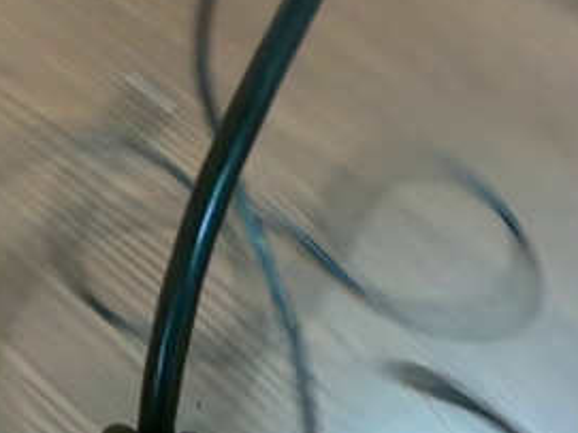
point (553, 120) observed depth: 460 mm
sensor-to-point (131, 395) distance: 378 mm
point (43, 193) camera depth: 409 mm
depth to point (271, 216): 421 mm
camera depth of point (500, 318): 416 mm
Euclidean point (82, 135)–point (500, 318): 270 mm
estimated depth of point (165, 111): 435 mm
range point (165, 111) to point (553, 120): 239 mm
